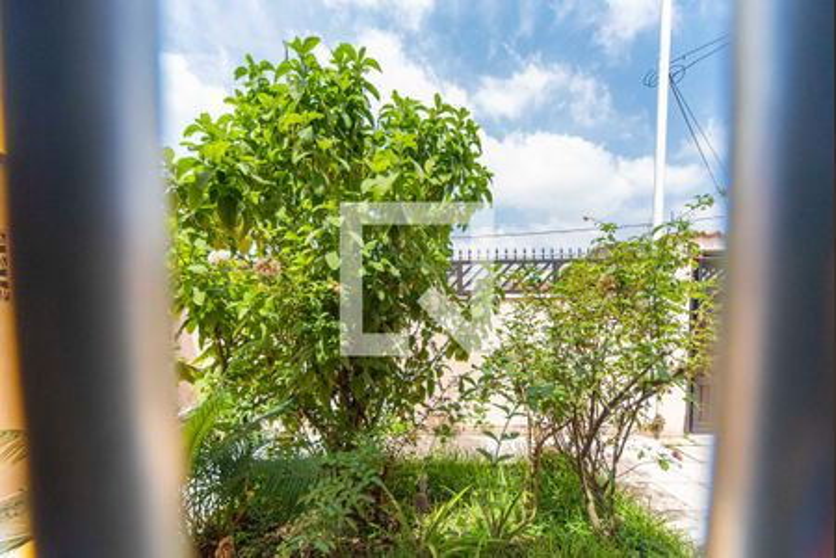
Pixel x=372, y=92 and the vegetation in garden seen at x=294, y=239: distance? Roughly is fine.
Answer: 1.1m.
Pixel x=443, y=222 and the shrub seen at x=604, y=352: distance? Roughly is fine.
Answer: 1.3m.
Pixel x=357, y=421 and pixel x=350, y=118: distance? Roughly is fine.
Answer: 2.0m.
